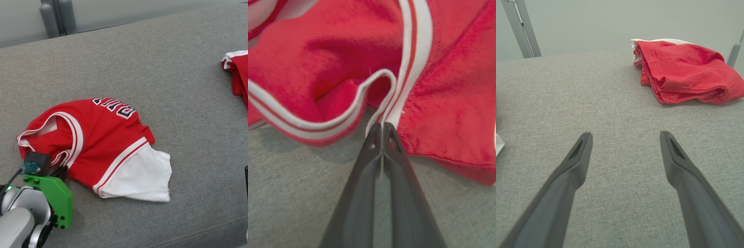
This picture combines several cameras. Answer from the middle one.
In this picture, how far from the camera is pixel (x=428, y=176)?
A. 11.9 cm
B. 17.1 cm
A. 11.9 cm

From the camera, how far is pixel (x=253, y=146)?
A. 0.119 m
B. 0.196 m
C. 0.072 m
A. 0.119 m

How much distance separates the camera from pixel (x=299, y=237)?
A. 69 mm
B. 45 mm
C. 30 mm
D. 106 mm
D. 106 mm

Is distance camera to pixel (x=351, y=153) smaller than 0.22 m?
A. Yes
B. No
A. Yes

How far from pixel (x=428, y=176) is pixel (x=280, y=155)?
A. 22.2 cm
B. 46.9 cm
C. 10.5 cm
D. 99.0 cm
C. 10.5 cm

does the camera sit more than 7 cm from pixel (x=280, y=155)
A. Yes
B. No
A. Yes

